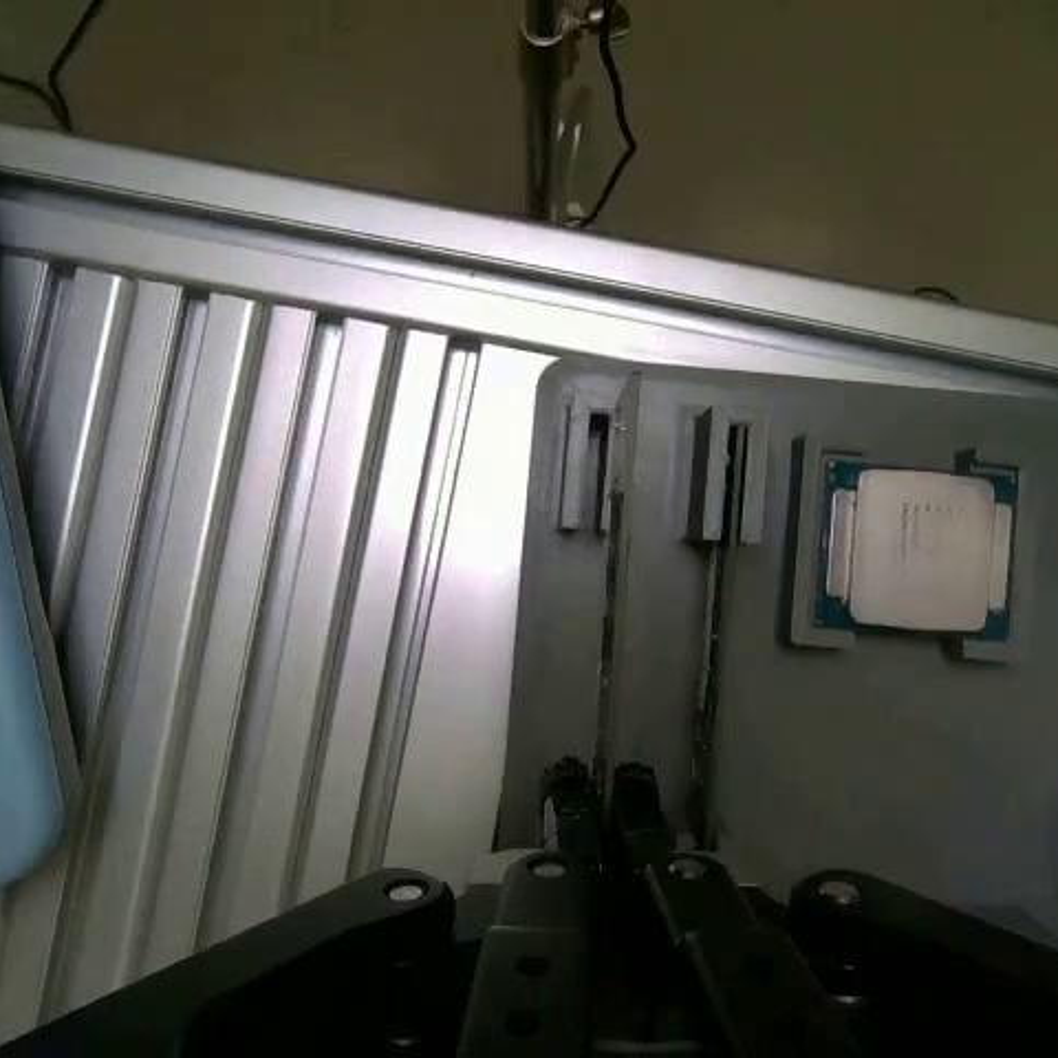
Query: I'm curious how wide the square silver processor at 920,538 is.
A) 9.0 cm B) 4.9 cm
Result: B
